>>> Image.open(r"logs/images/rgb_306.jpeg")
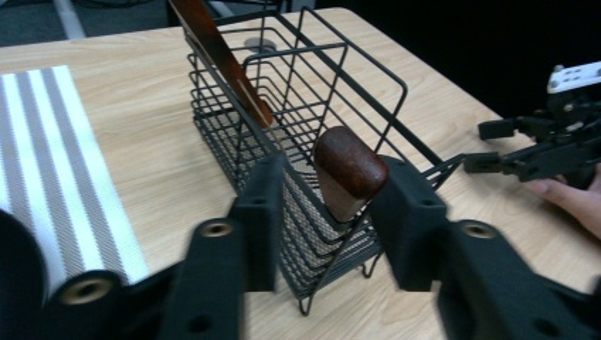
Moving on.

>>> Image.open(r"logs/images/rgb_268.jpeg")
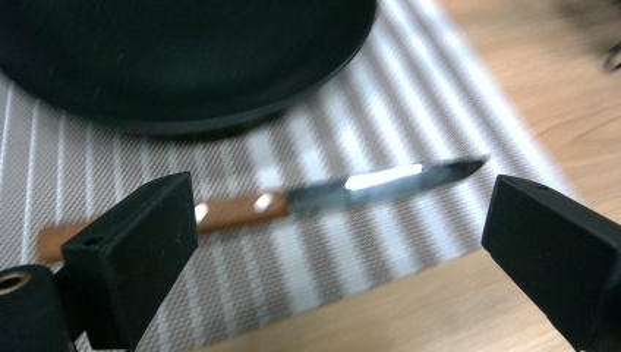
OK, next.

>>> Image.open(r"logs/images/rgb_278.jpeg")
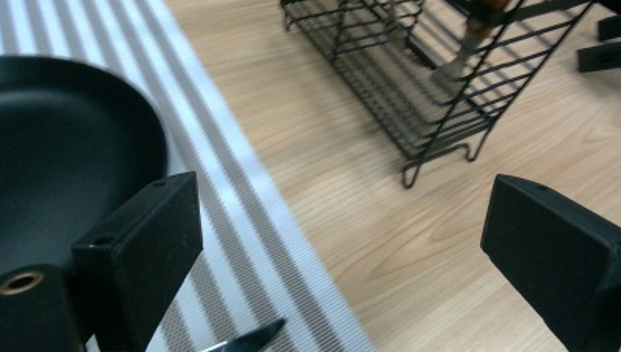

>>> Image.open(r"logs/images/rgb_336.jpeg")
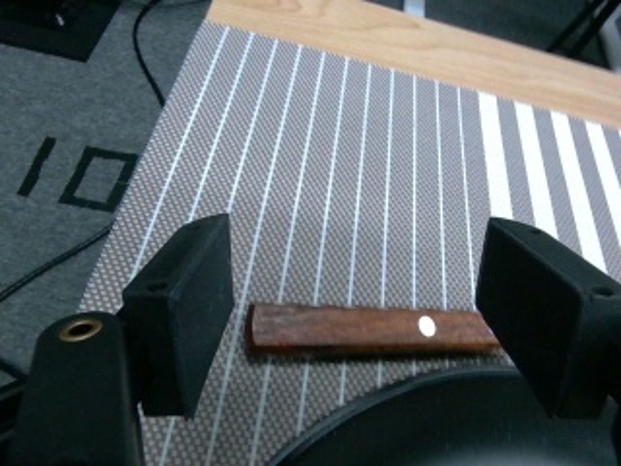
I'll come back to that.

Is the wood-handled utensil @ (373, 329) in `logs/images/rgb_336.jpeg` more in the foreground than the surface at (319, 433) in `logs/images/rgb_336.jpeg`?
nope
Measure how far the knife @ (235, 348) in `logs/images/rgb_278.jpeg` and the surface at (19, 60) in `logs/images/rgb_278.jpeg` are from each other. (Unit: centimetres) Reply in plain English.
24 cm
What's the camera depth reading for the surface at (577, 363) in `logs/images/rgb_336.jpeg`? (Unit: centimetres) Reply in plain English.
Estimated at 7 cm.
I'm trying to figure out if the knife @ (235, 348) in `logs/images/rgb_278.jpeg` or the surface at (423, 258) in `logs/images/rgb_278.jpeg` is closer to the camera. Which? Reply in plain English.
It's the knife @ (235, 348) in `logs/images/rgb_278.jpeg`.
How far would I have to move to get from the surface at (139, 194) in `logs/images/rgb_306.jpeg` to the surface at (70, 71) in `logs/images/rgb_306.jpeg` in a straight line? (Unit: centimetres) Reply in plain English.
Roughly 20 cm.
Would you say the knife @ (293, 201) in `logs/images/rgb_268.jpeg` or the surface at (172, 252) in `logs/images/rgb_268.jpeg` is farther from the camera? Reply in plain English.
The farther one is the knife @ (293, 201) in `logs/images/rgb_268.jpeg`.
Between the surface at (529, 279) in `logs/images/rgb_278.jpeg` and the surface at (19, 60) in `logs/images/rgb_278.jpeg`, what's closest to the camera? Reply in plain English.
The surface at (529, 279) in `logs/images/rgb_278.jpeg`.
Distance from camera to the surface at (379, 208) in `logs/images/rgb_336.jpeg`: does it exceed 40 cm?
nope
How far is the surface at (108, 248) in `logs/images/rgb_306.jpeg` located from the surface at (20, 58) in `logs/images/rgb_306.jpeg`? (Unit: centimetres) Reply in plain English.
Straight line: 28 cm.
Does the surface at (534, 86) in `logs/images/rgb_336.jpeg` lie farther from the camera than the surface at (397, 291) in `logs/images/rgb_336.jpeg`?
yep
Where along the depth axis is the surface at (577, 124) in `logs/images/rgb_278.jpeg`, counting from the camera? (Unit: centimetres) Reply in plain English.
Approximately 30 cm.
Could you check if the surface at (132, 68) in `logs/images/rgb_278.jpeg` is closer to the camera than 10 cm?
nope
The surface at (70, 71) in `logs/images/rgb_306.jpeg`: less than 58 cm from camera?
yep
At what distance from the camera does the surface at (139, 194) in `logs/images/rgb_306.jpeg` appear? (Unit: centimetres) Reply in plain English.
Around 27 cm.
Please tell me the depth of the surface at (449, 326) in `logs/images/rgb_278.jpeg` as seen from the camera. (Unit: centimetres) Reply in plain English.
Maybe 19 cm.
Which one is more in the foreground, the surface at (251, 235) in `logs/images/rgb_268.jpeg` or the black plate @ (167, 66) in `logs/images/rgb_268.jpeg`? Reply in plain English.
The surface at (251, 235) in `logs/images/rgb_268.jpeg` is closer to the camera.
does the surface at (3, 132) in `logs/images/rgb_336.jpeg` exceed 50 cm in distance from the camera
yep
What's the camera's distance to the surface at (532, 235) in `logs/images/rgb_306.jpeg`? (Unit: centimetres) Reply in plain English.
I'd estimate 32 cm.
